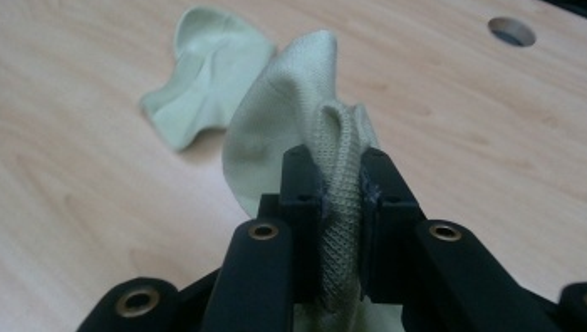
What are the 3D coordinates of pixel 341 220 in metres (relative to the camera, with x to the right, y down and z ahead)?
(0.011, 0.013, 0.087)

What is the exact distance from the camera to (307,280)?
3.16 inches

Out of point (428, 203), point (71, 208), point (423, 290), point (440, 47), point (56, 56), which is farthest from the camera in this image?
point (440, 47)

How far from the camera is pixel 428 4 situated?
1.280 feet

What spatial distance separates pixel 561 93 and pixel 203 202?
332 millimetres

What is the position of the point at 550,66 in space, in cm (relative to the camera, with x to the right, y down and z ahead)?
(25.3, -9.8, 35.2)

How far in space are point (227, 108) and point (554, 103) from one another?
0.289m

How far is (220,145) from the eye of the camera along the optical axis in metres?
0.263

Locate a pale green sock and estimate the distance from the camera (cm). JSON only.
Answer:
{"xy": [302, 116], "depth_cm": 10.5}

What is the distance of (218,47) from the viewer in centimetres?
30.8

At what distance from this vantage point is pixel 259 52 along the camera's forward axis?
29.7 cm

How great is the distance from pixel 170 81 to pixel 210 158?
8.0 centimetres

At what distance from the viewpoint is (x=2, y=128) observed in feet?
0.838

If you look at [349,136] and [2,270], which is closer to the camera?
[349,136]

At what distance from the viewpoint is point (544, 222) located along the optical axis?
0.253 m

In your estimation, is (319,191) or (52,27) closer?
(319,191)

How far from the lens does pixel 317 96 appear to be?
100 millimetres
